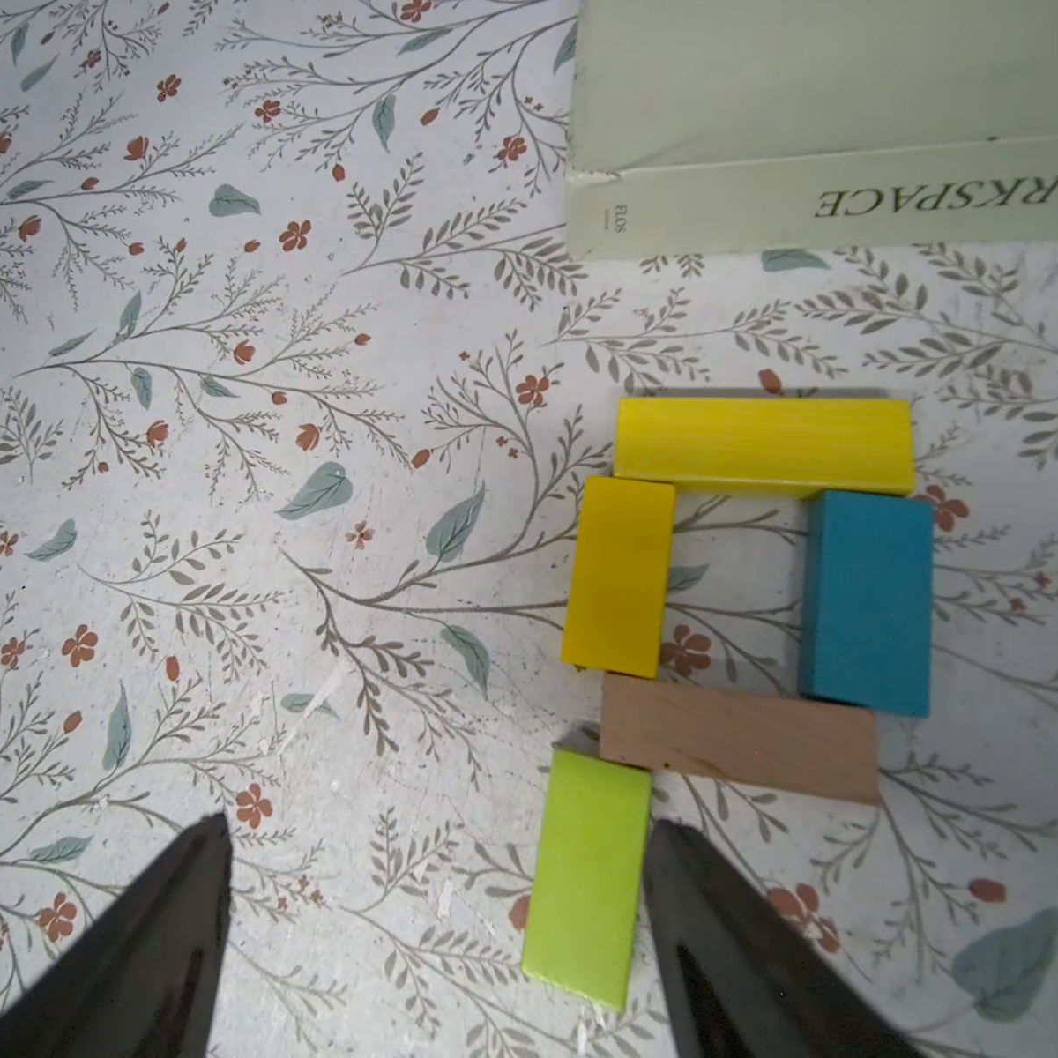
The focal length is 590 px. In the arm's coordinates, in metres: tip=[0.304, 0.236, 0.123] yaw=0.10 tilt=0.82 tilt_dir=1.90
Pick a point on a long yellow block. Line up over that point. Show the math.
Long yellow block: pixel (763, 446)
Where the gripper would land: (526, 797)
Error right in the picture ≈ 0.084 m
Error up in the picture ≈ 0.103 m
Picture right, in the arm's axes = (cos(yaw), sin(yaw)) = (cos(0.10), sin(0.10)) = (0.995, 0.100)
Picture up, in the arm's axes = (-sin(yaw), cos(yaw)) = (-0.100, 0.995)
Move = error right * picture right + error up * picture up = 0.084 * (0.995, 0.100) + 0.103 * (-0.100, 0.995) = (0.073, 0.111) m
Target = tip + move = (0.304, 0.236) + (0.073, 0.111) = (0.377, 0.347) m
Length of the move = sqrt(0.073^2 + 0.111^2) = 0.133 m
Lined up to begin with (within 0.02 m)? 0.133 >= 0.02, so no
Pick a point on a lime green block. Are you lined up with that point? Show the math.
Lime green block: pixel (587, 880)
Where the gripper would land: (526, 797)
Error right in the picture ≈ 0.019 m
Error up in the picture ≈ -0.020 m
Picture right, in the arm's axes = (cos(yaw), sin(yaw)) = (cos(0.10), sin(0.10)) = (0.995, 0.100)
Picture up, in the arm's axes = (-sin(yaw), cos(yaw)) = (-0.100, 0.995)
Move = error right * picture right + error up * picture up = 0.019 * (0.995, 0.100) + (-0.020) * (-0.100, 0.995) = (0.021, -0.018) m
Target = tip + move = (0.304, 0.236) + (0.021, -0.018) = (0.325, 0.218) m
Length of the move = sqrt(0.021^2 + (-0.018)^2) = 0.028 m
Lined up (within 0.02 m)? 0.028 >= 0.02, so no
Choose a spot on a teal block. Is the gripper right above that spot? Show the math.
Teal block: pixel (867, 600)
Where the gripper would land: (526, 797)
Error right in the picture ≈ 0.105 m
Error up in the picture ≈ 0.055 m
Picture right, in the arm's axes = (cos(yaw), sin(yaw)) = (cos(0.10), sin(0.10)) = (0.995, 0.100)
Picture up, in the arm's axes = (-sin(yaw), cos(yaw)) = (-0.100, 0.995)
Move = error right * picture right + error up * picture up = 0.105 * (0.995, 0.100) + 0.055 * (-0.100, 0.995) = (0.099, 0.065) m
Target = tip + move = (0.304, 0.236) + (0.099, 0.065) = (0.403, 0.301) m
Length of the move = sqrt(0.099^2 + 0.065^2) = 0.118 m
Lined up (within 0.02 m)? 0.118 >= 0.02, so no
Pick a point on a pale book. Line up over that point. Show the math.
Pale book: pixel (906, 84)
Where the gripper would land: (526, 797)
Error right in the picture ≈ 0.134 m
Error up in the picture ≈ 0.203 m
Picture right, in the arm's axes = (cos(yaw), sin(yaw)) = (cos(0.10), sin(0.10)) = (0.995, 0.100)
Picture up, in the arm's axes = (-sin(yaw), cos(yaw)) = (-0.100, 0.995)
Move = error right * picture right + error up * picture up = 0.134 * (0.995, 0.100) + 0.203 * (-0.100, 0.995) = (0.113, 0.215) m
Target = tip + move = (0.304, 0.236) + (0.113, 0.215) = (0.417, 0.451) m
Length of the move = sqrt(0.113^2 + 0.215^2) = 0.243 m
Lined up to begin with (within 0.02 m)? 0.243 >= 0.02, so no
